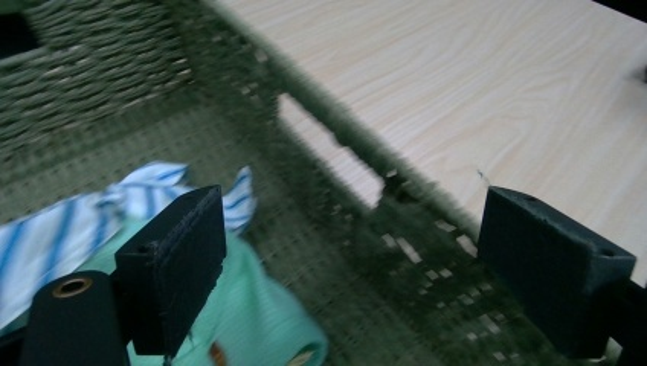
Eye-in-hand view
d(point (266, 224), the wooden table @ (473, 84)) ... 26.7 cm
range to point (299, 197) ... 23.5 cm
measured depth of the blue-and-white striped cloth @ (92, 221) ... 14.7 cm
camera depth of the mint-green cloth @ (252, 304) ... 17.2 cm
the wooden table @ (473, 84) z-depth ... 35.0 cm
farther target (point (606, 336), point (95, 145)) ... point (95, 145)
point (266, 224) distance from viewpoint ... 23.4 cm
